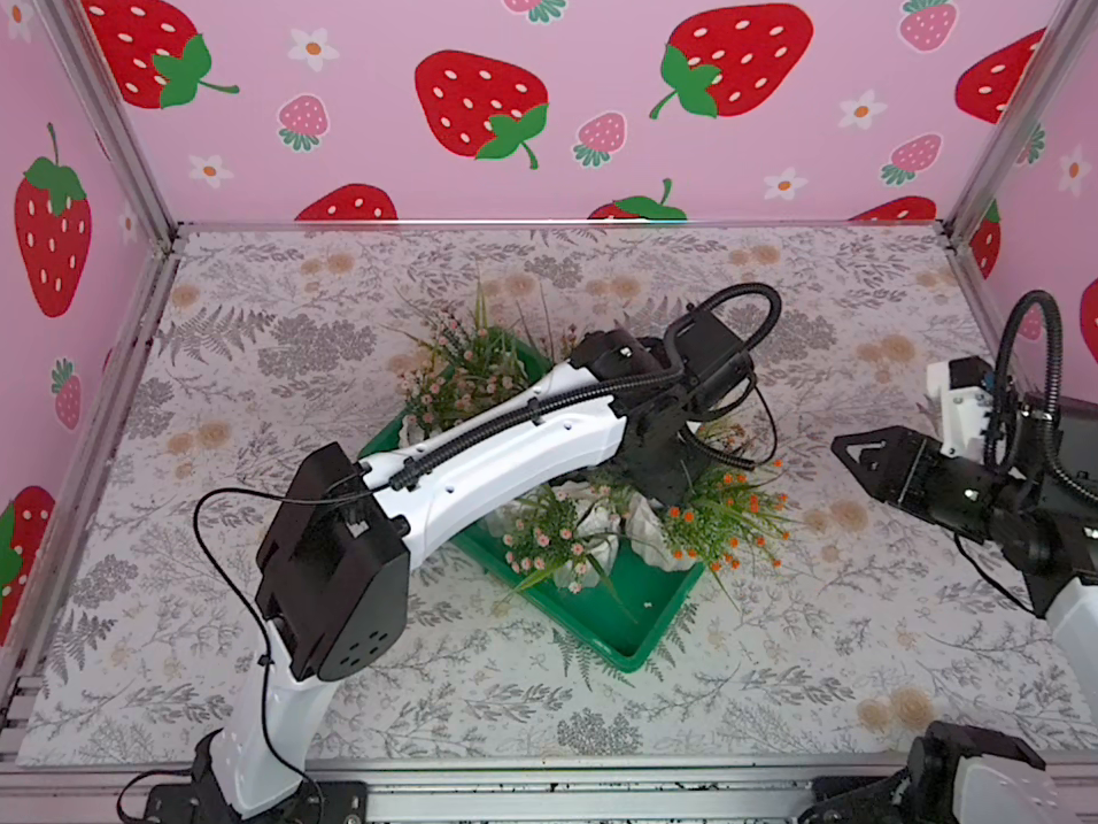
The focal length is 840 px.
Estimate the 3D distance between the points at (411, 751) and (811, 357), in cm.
66.8
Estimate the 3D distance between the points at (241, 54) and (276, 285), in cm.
30.9
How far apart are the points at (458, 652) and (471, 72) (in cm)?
69.1
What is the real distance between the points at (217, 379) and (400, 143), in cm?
40.0
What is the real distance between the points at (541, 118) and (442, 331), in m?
0.367
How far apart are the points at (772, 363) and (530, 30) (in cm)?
52.1
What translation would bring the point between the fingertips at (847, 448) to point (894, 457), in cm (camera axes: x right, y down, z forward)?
0.6, -0.7, -8.7
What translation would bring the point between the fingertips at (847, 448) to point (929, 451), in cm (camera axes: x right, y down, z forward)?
2.9, -1.6, -10.3
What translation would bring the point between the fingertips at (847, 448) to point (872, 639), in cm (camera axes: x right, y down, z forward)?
4.9, 20.6, 5.9
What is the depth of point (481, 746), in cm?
80.3
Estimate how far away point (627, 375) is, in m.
0.595
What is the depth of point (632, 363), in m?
0.603
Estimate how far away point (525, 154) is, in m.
1.182
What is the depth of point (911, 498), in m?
0.699
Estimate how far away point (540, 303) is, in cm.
116.0
